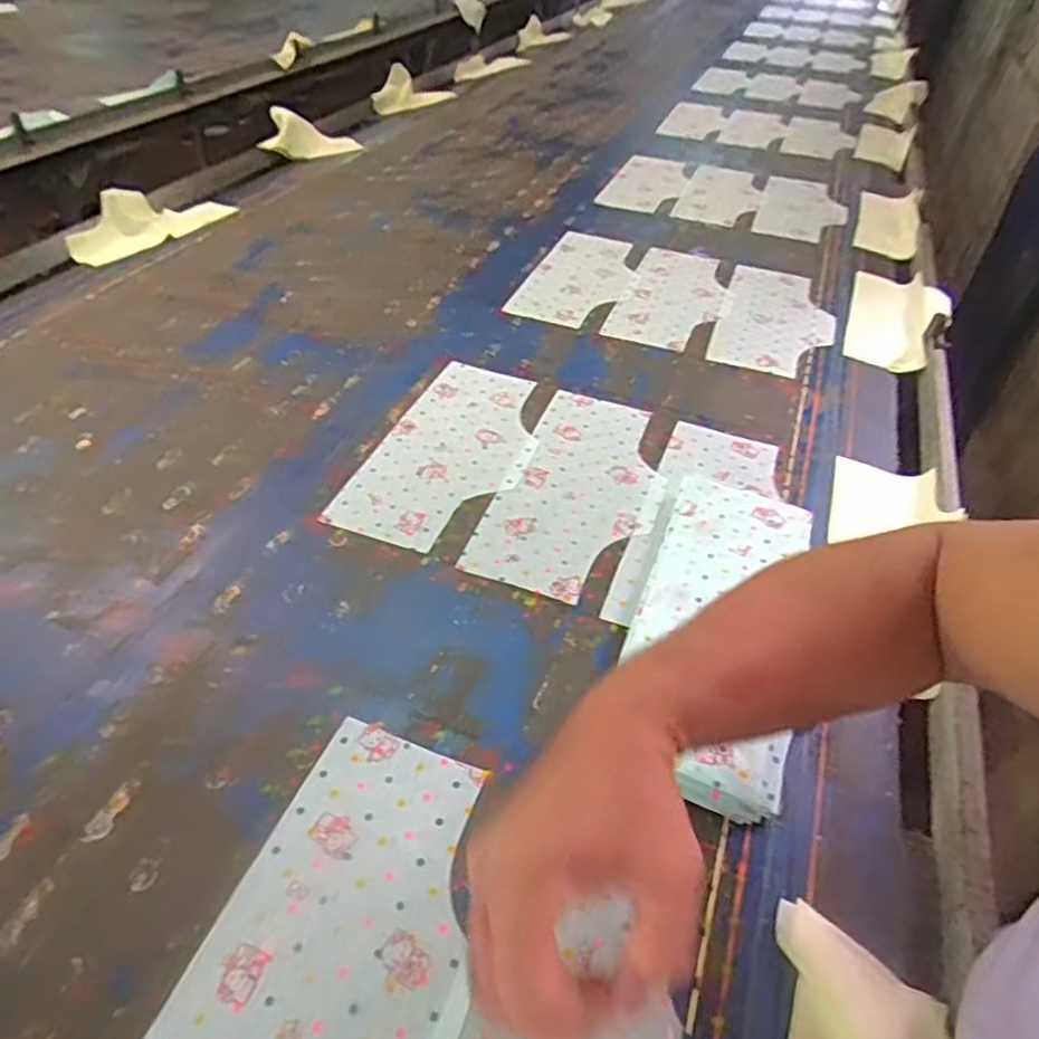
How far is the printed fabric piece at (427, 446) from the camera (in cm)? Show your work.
Opposite edges: (521, 379), (378, 541)
Real span ≈ 25.0 cm
Apparent span = √((521 - 378)² + (541 - 379)²) = 216 px
Focal length ≈ 680 px
Distance from the camera = focal length × real span / apparent span = 680 × 25.0 / 216 = 78.7 cm
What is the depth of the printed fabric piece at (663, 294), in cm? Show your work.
Opposite edges: (619, 299), (716, 320)
Real span ≈ 15.7 cm
Apparent span = √((716 - 619)² + (320 - 299)²) = 99 px
Distance from the camera = focal length × real span / apparent span = 680 × 15.7 / 99 = 107.8 cm
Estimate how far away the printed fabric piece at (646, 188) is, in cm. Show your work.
Opposite edges: (594, 202), (684, 164)
Real span ≈ 21.0 cm
Apparent span = √((684 - 594)² + (202 - 164)²) = 98 px
Distance from the camera = focal length × real span / apparent span = 680 × 21.0 / 98 = 145.7 cm
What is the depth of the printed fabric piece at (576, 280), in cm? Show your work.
Opposite edges: (502, 311), (632, 245)
Real span ≈ 23.9 cm
Apparent span = √((632 - 502)² + (311 - 245)²) = 146 px
Distance from the camera = focal length × real span / apparent span = 680 × 23.9 / 146 = 111.3 cm
